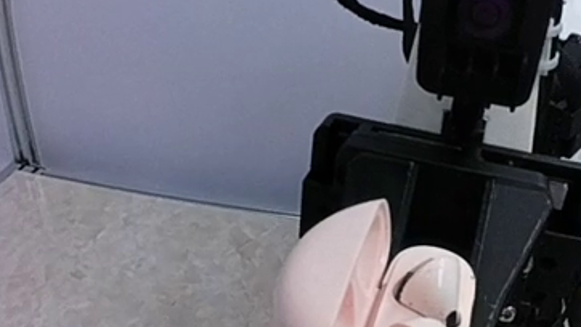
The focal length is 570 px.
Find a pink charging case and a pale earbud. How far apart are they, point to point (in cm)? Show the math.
Pink charging case: pixel (366, 318), depth ≈ 11.1 cm
Pale earbud: pixel (427, 290), depth ≈ 11.6 cm
Offset across the image ≈ 1.4 cm
Depth offset = 11.6 - 11.1 = 0.5 cm
Straight-line distance = √(offset across the image² + depth offset²) = √(1.4² + 0.5²) = 1.5 cm
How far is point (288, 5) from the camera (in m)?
0.690
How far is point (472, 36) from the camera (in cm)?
15.3
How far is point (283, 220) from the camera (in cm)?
71.6
